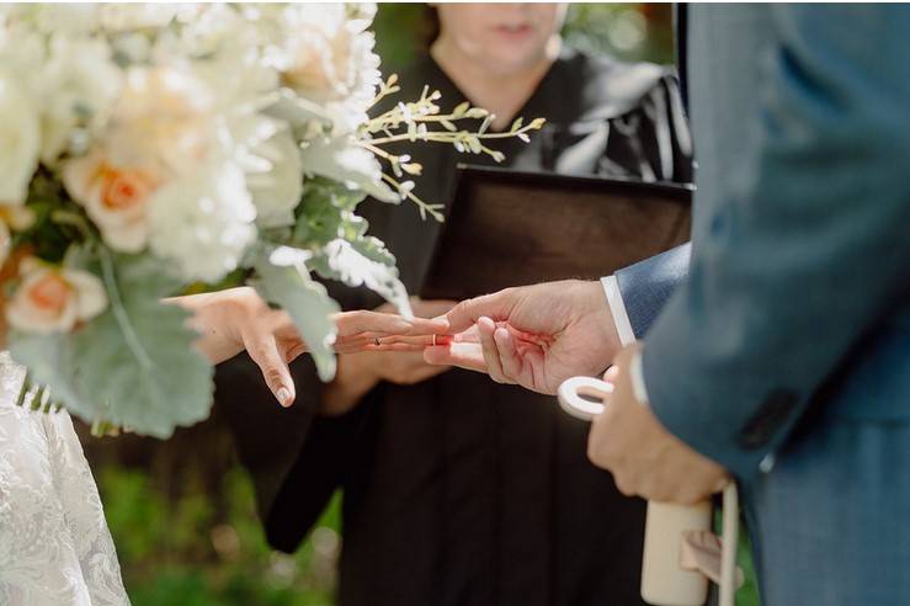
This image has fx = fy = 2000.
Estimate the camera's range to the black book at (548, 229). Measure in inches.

67.8 in.

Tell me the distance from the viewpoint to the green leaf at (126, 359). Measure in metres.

1.115 m.

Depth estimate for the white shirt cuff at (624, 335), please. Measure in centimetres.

146.5 cm.

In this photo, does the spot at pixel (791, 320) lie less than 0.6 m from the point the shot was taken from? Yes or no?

No.

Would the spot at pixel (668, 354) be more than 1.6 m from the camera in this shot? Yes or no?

No.

